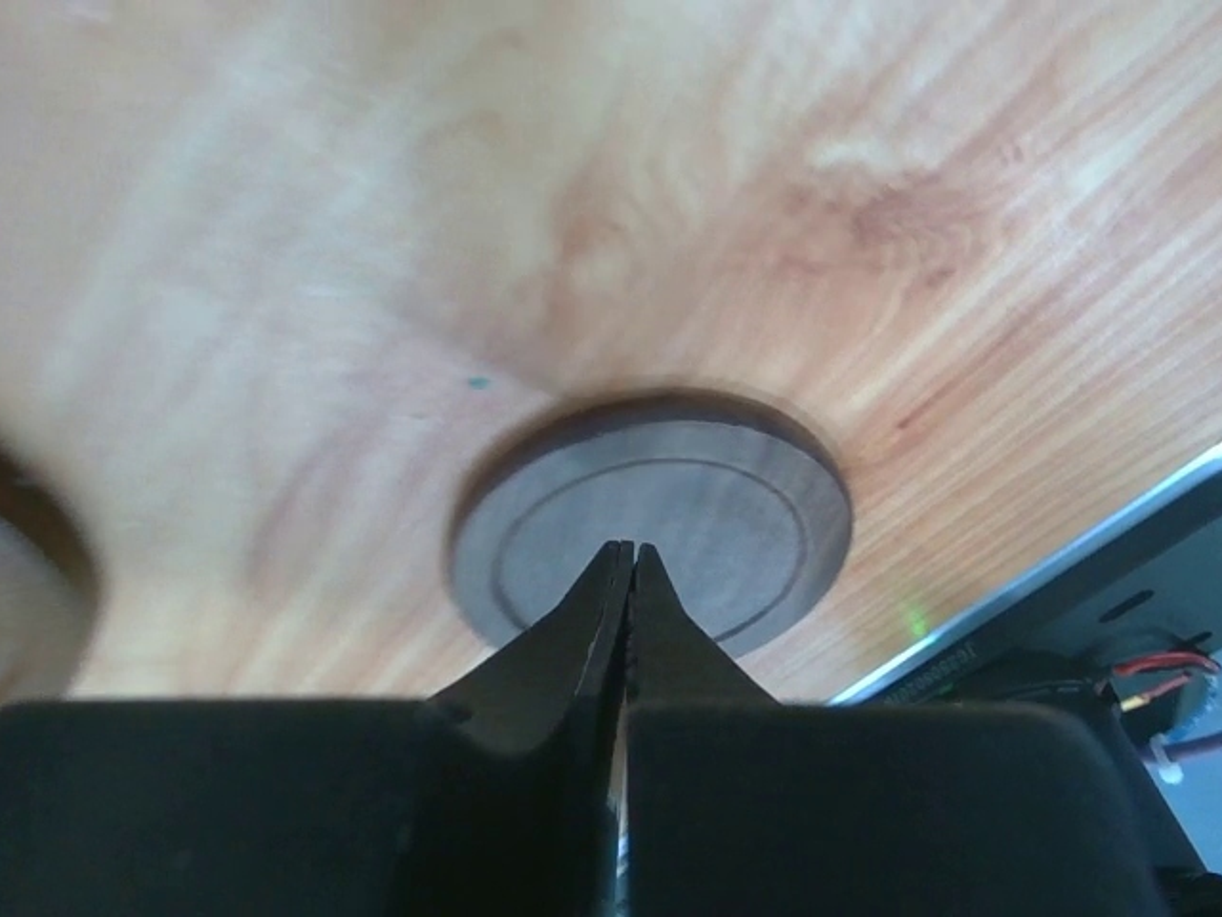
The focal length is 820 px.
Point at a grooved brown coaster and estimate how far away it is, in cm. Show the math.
Location: (690, 472)
Edge pixels: (458, 514), (850, 530)
Apparent size = √((850 − 458)² + (530 − 514)²) = 392 px
True size ≈ 8.4 cm
Distance from the camera = focal length × true size / apparent size = 820 × 8.4 / 392 = 17.6 cm
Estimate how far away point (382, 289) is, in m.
0.13
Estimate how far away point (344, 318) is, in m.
0.14
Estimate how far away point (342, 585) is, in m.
0.18
